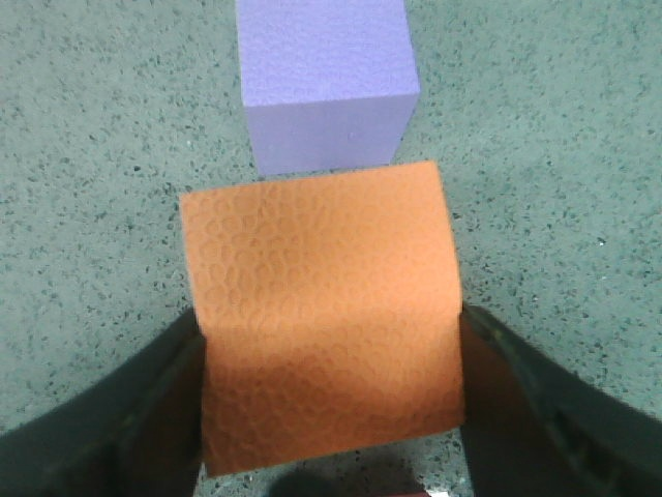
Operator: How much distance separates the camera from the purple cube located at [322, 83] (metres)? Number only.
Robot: 0.178
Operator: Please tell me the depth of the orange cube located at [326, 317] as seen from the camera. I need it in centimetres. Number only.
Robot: 10.5
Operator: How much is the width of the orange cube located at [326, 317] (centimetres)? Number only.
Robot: 5.4
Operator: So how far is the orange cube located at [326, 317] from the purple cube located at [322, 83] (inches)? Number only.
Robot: 3.9
